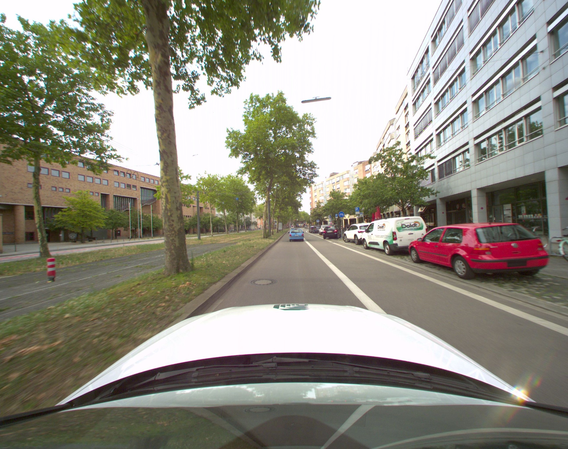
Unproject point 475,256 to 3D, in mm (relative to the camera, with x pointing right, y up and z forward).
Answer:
(4697, -827, 5312)

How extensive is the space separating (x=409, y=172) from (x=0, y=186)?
43456 mm

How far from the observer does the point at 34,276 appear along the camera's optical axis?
862 centimetres

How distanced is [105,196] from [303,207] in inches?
2143

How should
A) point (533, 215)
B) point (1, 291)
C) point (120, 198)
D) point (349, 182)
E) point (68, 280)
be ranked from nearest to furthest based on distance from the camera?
point (1, 291), point (68, 280), point (533, 215), point (120, 198), point (349, 182)

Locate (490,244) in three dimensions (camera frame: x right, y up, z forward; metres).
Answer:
(4.96, -0.51, 5.20)

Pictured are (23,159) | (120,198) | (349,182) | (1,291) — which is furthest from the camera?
(349,182)

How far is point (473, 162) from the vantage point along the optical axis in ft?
54.2

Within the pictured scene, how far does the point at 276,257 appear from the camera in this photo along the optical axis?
10.6 m

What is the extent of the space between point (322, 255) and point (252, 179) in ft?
59.5

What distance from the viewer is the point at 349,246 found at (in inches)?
632

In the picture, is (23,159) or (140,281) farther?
(23,159)

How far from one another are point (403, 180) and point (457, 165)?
490cm

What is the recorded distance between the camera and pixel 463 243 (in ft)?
18.6

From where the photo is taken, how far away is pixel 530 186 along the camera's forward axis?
16327mm

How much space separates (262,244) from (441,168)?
20.1 meters

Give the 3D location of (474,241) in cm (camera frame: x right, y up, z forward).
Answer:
(475, -45, 541)

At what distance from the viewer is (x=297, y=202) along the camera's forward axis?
5598 centimetres

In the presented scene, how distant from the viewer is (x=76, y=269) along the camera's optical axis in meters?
9.88

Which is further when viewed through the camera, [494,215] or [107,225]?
[107,225]

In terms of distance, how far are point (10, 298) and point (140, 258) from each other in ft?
25.0

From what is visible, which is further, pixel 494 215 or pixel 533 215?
pixel 494 215

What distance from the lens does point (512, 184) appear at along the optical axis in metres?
15.0
